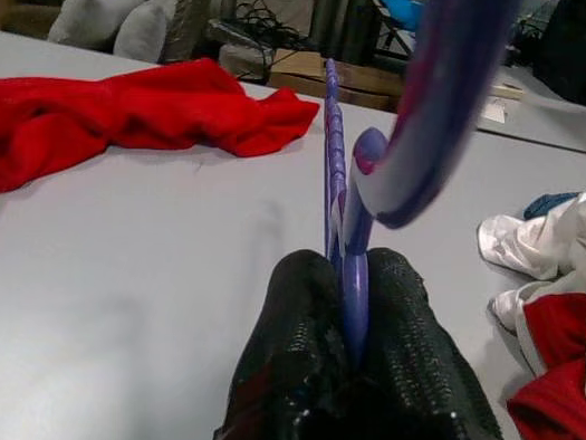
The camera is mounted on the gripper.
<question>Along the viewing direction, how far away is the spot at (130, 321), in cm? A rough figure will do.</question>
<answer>I'd say 27 cm.</answer>
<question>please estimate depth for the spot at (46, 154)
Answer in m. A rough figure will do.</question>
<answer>Roughly 0.37 m from the viewpoint.</answer>
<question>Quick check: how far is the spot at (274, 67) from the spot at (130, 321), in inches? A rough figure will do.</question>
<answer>Somewhere around 44 in.</answer>
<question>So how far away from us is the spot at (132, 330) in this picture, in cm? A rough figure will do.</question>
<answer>It's 26 cm away.</answer>
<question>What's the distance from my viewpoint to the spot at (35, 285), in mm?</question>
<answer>I'd estimate 275 mm.</answer>
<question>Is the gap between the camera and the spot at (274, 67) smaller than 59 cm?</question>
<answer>No</answer>
